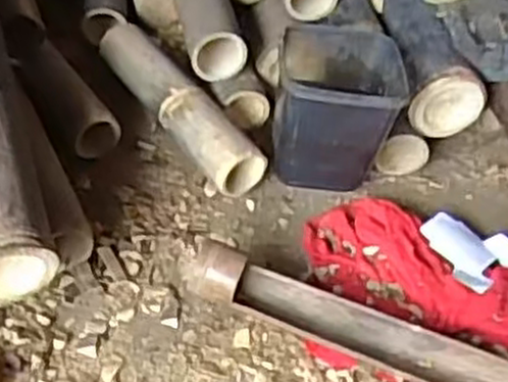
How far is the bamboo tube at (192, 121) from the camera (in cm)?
83.2
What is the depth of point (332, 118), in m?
0.74
